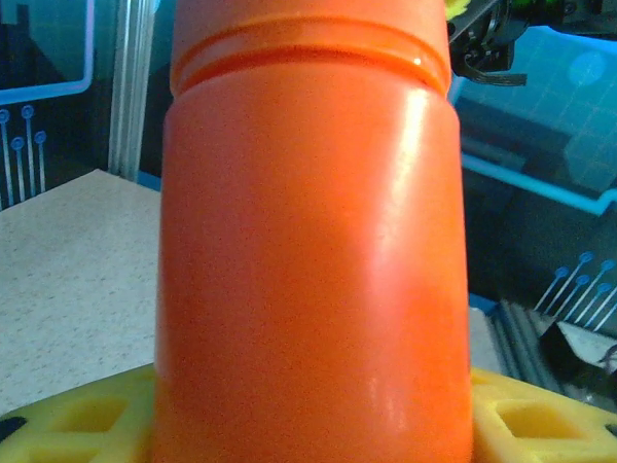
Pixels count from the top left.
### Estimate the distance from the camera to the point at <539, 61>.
55.0 cm

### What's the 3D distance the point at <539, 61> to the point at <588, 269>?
34.6 cm

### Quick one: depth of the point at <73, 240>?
51.5 cm

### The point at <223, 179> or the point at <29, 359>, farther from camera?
the point at <29, 359>

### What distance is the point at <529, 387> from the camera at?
7.1 cm

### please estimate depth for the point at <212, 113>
5.2 cm

